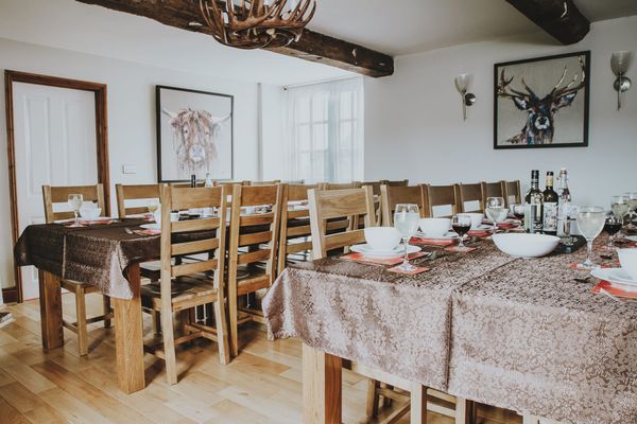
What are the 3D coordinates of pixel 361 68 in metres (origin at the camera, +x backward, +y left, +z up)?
(-4.67, -0.43, 1.45)

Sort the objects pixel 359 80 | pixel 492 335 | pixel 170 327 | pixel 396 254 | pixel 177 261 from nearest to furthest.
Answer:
1. pixel 492 335
2. pixel 396 254
3. pixel 170 327
4. pixel 177 261
5. pixel 359 80

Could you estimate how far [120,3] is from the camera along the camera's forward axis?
108 inches

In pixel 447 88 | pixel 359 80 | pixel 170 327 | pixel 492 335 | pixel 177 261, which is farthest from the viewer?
pixel 359 80

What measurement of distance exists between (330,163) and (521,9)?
335 centimetres

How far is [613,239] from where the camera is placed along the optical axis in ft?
5.75

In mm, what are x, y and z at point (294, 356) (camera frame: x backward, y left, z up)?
(-2617, 135, -818)

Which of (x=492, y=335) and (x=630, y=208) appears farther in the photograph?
(x=630, y=208)

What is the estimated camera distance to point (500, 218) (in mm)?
1812

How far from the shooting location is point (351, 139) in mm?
5906

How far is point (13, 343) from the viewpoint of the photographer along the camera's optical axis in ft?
9.41

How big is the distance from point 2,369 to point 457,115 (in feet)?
13.6

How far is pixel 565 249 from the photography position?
1533 mm

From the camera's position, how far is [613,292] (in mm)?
996

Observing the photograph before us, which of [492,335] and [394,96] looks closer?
[492,335]

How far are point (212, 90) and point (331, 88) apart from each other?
1515 millimetres

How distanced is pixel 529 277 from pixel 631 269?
8.3 inches

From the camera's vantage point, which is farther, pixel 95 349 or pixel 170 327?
pixel 95 349

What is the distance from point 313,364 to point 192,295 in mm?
1199

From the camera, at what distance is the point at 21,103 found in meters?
4.12

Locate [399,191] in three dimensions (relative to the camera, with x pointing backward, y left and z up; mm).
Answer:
(-2227, -390, 99)

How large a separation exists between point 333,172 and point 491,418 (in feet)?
14.5

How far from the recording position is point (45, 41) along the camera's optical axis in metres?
4.09
